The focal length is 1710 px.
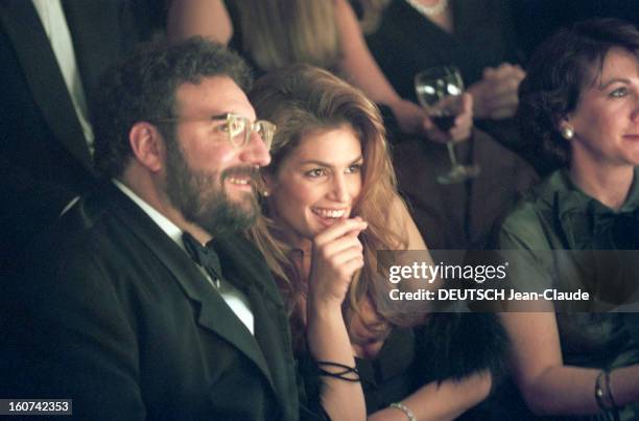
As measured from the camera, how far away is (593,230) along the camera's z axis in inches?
183

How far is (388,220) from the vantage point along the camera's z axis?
14.7ft

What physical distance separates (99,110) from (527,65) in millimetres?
1257

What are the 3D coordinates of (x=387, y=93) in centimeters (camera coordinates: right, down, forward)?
(18, -31, 461)

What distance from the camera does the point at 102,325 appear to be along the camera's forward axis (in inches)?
147

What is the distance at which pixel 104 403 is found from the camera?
3.69 m

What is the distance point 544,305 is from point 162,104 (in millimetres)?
1206

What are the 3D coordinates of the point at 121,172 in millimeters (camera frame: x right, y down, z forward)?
(-475, -90, 4113)

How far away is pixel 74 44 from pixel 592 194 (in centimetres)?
144

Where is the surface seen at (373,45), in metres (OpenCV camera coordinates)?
(0.15, -0.45, 4.65)

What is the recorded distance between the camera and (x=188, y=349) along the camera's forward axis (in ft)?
12.9

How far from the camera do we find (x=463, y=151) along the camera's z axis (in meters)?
4.72

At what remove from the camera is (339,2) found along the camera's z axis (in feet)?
15.1

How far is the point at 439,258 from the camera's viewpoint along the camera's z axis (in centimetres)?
459

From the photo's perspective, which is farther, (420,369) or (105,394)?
(420,369)

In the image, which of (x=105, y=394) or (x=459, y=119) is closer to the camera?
(x=105, y=394)

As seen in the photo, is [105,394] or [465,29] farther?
[465,29]

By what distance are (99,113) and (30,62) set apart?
233 millimetres

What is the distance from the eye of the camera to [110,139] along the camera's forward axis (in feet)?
13.6

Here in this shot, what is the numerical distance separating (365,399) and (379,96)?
0.81m

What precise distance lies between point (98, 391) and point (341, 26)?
1.39 m
